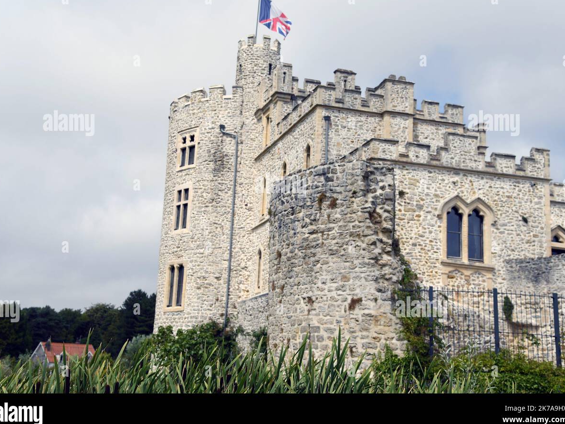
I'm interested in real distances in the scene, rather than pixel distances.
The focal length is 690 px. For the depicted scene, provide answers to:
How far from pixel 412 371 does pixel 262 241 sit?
17941mm

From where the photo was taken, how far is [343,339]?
385 inches

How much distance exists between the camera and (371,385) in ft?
25.1

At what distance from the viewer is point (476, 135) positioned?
24.1 meters

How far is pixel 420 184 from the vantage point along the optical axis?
22789 millimetres

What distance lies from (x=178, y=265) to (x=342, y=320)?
2031cm

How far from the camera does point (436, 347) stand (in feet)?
34.8

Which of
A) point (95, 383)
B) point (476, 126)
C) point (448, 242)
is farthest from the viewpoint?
point (476, 126)

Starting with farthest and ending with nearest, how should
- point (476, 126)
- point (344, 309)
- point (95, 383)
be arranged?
1. point (476, 126)
2. point (344, 309)
3. point (95, 383)

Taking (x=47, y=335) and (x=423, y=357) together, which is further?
(x=47, y=335)

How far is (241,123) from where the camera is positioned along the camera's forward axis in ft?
99.7

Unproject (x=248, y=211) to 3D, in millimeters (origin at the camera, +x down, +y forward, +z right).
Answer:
(-11, 29622, -1436)

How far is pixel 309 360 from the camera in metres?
7.33

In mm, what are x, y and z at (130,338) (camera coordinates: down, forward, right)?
(10016, 55124, -12101)

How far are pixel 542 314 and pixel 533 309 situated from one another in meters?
0.77

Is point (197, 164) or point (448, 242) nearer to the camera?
point (448, 242)

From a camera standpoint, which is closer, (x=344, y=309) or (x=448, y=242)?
(x=344, y=309)

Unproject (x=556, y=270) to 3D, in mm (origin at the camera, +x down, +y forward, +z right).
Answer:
(1818, 21457, 8459)

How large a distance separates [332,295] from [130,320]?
51.5 metres

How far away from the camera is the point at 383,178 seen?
34.1 feet

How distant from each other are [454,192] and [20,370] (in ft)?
58.6

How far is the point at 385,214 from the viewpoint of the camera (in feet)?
33.8

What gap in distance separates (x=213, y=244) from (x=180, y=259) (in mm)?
1606
